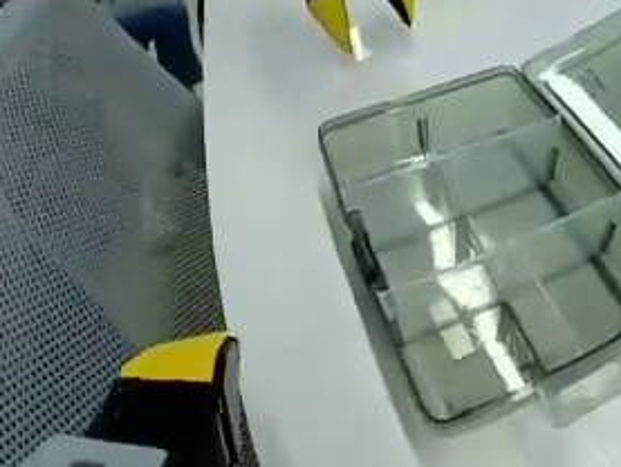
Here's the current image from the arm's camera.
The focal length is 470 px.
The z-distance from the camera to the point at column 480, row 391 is 8 in.
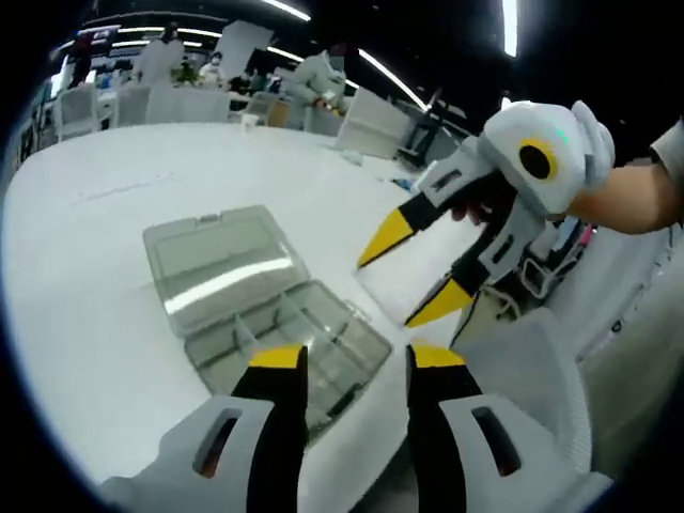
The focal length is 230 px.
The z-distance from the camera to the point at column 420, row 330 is 13 in.
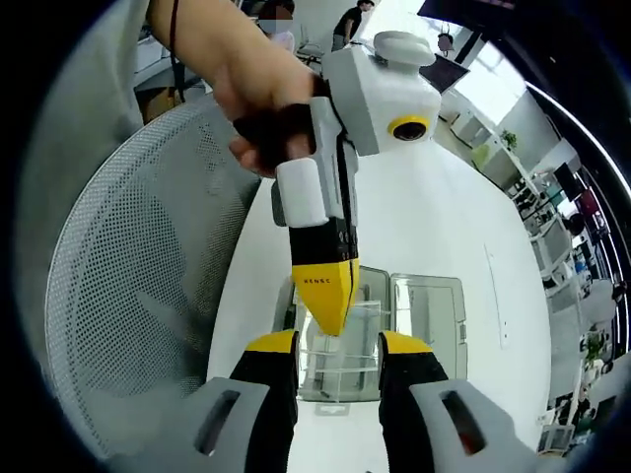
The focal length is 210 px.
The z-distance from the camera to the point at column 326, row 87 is 4 in.
